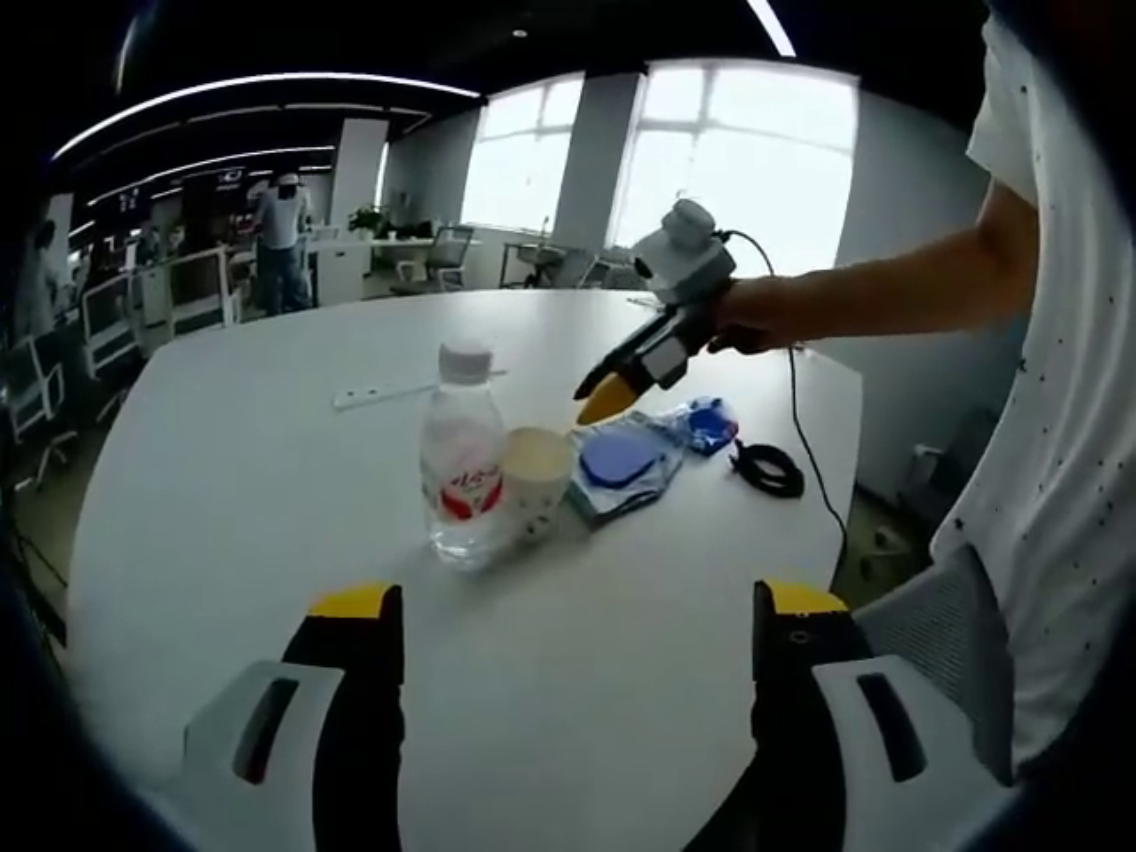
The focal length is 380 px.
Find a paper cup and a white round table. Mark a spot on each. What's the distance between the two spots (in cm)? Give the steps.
Paper cup: pixel (536, 480), depth ≈ 26.3 cm
White round table: pixel (267, 515), depth ≈ 25.2 cm
Difference across the image ≈ 26.6 cm
Depth difference = 26.3 - 25.2 = 1.1 cm
Straight-line distance = sqrt(difference across the image^2 + depth difference^2) = sqrt(26.6^2 + 1.1^2) = 26.6 cm
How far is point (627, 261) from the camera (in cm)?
269.5
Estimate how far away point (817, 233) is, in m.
1.736
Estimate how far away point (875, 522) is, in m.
1.735
